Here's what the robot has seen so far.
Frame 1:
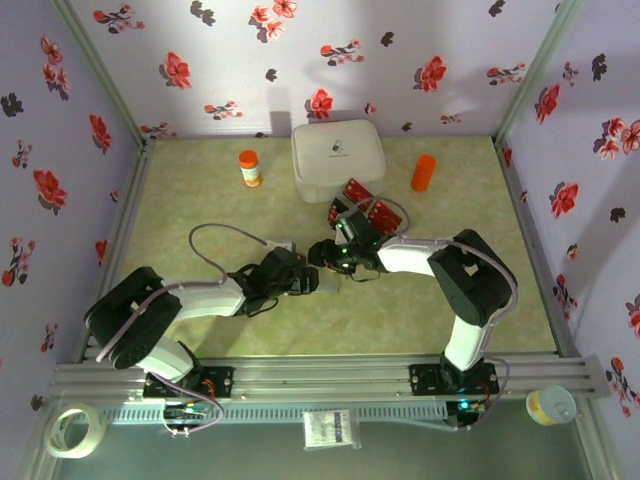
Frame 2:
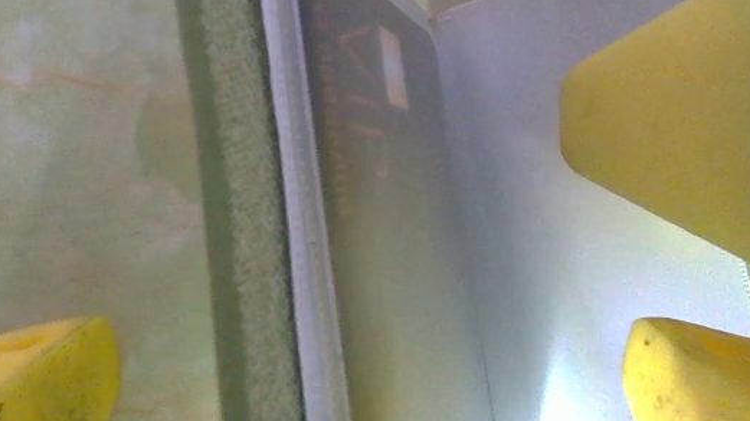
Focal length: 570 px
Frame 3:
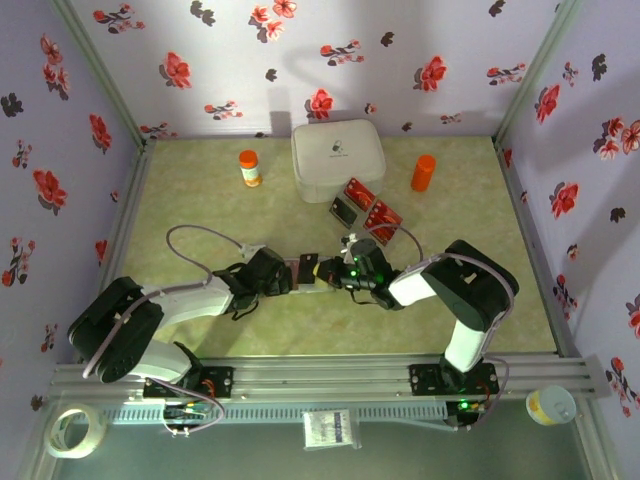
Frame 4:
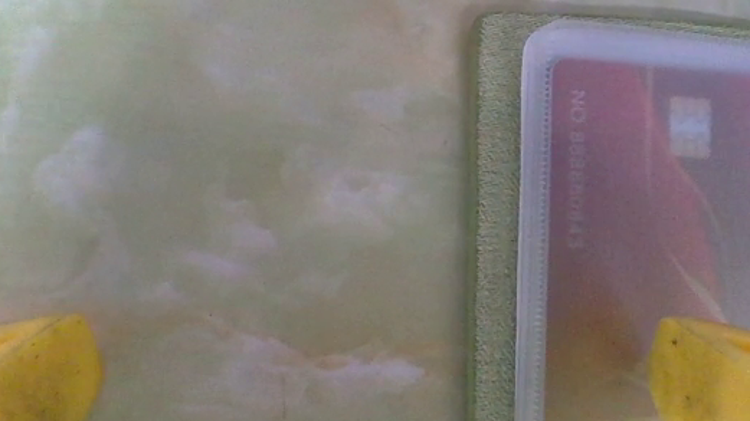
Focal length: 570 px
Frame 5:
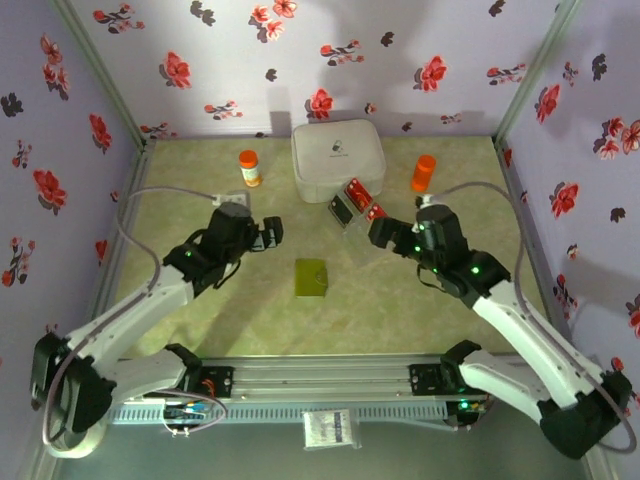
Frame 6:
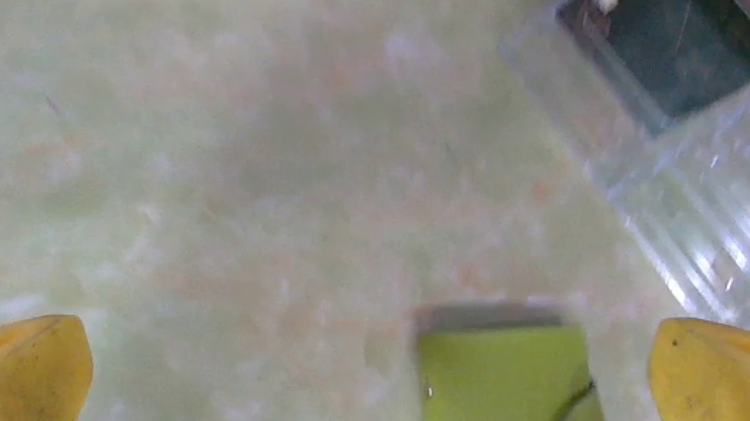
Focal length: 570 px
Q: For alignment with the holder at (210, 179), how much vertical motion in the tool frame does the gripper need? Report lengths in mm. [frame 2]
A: up: 43 mm
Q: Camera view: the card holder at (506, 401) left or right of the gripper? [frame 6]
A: right
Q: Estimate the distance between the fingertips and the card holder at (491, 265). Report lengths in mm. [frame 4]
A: approximately 26 mm
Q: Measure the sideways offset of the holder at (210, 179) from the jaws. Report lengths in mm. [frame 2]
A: left: 15 mm
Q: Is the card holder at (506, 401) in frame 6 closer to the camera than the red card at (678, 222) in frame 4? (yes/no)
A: no
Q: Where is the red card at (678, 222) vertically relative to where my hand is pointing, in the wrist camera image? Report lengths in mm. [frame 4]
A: up: 5 mm
